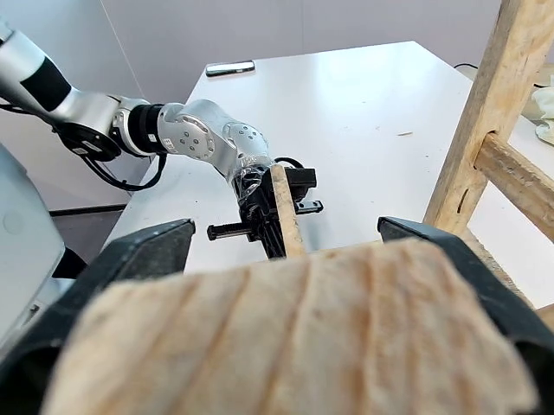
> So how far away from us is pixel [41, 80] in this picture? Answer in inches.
About 11.1 inches from the camera.
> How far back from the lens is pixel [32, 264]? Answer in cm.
The camera is 24.2 centimetres from pixel [32, 264].
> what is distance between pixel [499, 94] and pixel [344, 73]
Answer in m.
The distance is about 0.568 metres.
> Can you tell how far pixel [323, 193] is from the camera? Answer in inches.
Approximately 14.3 inches.
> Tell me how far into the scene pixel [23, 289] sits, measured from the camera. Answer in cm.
I'd estimate 23.1 centimetres.
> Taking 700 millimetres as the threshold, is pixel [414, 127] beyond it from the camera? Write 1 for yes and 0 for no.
0
